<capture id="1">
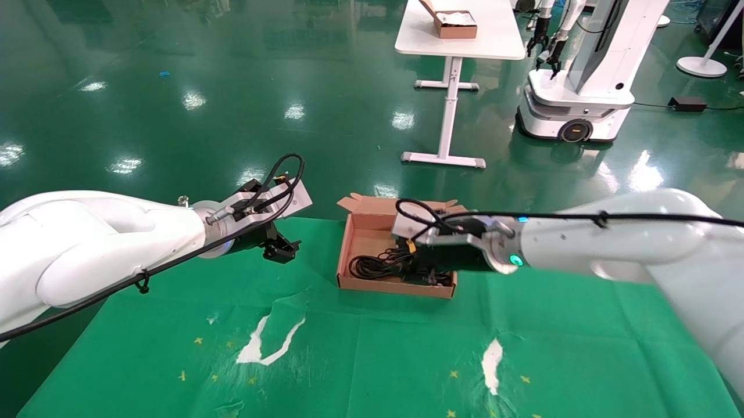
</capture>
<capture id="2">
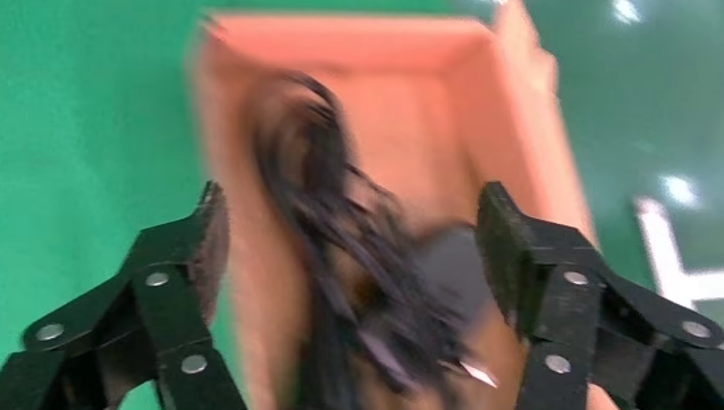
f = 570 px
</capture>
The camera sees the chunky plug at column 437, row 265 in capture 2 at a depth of 36 cm.
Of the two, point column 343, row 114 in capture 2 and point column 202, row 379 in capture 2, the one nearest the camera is point column 202, row 379 in capture 2.
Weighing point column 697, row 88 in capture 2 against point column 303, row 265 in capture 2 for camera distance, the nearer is point column 303, row 265 in capture 2.
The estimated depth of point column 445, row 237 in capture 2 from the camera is 37 cm.
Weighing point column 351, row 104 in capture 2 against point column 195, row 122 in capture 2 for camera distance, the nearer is point column 195, row 122 in capture 2.
